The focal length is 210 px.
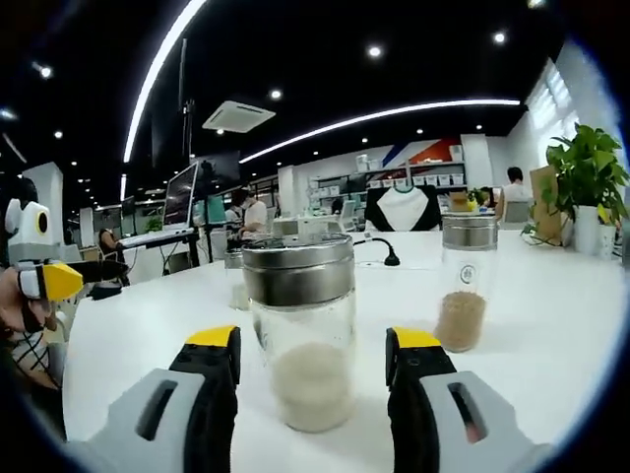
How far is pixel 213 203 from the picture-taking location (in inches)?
69.18

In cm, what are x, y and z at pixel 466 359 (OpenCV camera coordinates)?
(13.6, 10.9, 12.2)

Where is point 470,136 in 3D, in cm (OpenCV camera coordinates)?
(355.1, -226.4, 329.3)

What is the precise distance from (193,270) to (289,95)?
3.253 metres

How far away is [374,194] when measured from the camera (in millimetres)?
1250

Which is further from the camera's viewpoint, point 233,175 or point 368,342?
point 233,175

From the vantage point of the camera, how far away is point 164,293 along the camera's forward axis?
0.361 metres

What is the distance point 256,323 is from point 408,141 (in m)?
5.545

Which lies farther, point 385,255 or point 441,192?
point 441,192

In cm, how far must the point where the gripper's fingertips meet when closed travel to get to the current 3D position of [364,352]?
8.1

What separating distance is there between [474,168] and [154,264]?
18.034 ft

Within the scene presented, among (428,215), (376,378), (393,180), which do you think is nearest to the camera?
(376,378)

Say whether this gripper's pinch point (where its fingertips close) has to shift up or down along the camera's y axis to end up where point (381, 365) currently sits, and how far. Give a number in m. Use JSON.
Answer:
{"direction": "down", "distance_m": 0.057}

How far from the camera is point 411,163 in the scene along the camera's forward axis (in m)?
4.423

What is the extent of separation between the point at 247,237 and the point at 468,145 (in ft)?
15.793

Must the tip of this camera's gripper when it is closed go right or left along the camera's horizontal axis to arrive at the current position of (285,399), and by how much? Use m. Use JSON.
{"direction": "left", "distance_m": 0.026}

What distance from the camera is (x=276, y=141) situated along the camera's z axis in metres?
4.376

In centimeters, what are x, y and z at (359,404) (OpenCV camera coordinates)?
(3.3, 12.0, 11.0)

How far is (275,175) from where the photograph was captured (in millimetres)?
6130

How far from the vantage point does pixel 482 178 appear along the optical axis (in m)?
3.271

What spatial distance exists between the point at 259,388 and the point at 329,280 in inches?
5.11

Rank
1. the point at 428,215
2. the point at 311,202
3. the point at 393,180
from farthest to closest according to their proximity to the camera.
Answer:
1. the point at 311,202
2. the point at 393,180
3. the point at 428,215

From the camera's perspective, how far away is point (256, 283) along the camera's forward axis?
80mm

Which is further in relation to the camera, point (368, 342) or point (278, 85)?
point (278, 85)

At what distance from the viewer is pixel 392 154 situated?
15.647 feet

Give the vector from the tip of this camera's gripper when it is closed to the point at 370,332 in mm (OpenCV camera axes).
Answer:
(52, 50, 78)

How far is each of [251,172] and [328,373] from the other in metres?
6.563
